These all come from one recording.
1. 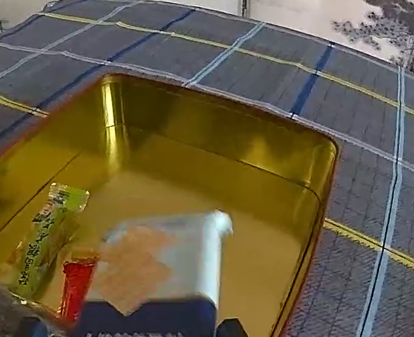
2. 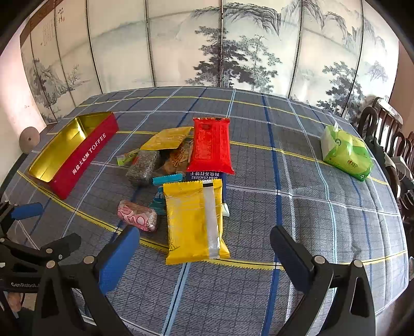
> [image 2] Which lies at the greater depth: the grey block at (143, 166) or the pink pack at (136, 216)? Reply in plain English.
Given the grey block at (143, 166) and the pink pack at (136, 216), the farther one from the lens is the grey block.
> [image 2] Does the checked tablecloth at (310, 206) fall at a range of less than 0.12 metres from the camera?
No.
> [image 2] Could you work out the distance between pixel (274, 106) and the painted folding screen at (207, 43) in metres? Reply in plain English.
The real-world distance between pixel (274, 106) and the painted folding screen at (207, 43) is approximately 0.667 metres.
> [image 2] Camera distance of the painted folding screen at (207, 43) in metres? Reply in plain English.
The distance from the camera to the painted folding screen at (207, 43) is 0.695 metres.
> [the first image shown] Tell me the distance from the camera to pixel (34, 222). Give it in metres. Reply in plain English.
Pixel (34, 222) has a depth from the camera of 0.198 metres.
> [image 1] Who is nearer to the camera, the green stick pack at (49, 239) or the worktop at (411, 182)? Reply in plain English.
Comparing how far the green stick pack at (49, 239) and the worktop at (411, 182) are from the camera, the nearer is the green stick pack.
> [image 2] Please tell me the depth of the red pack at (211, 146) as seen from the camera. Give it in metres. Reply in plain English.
The range from the camera to the red pack at (211, 146) is 0.220 metres.
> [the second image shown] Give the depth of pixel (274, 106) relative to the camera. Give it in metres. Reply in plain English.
The estimated depth of pixel (274, 106) from the camera is 0.431 metres.
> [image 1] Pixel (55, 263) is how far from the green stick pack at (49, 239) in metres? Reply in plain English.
The distance of the green stick pack at (49, 239) from pixel (55, 263) is about 0.016 metres.
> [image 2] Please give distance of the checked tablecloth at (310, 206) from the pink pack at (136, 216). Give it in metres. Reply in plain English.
Measured point to point, the checked tablecloth at (310, 206) and the pink pack at (136, 216) are 0.241 metres apart.
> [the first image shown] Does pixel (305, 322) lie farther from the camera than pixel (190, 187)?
No.
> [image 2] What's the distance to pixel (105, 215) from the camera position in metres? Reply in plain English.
The image puts pixel (105, 215) at a depth of 0.197 metres.
